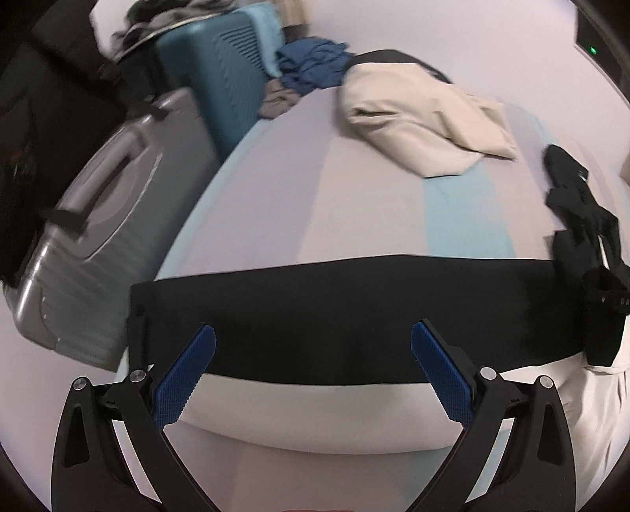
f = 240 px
So is the teal suitcase further from the camera than 10 inches, would you say?
yes
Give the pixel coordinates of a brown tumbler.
brown tumbler not found
Quick check: how far is point (192, 81) from point (325, 268) in inches? Round it.
roughly 16 inches
In the actual world, point (250, 405) is how far from the bed at (276, 197) in inches? Round it.
roughly 10 inches
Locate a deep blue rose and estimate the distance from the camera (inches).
not visible
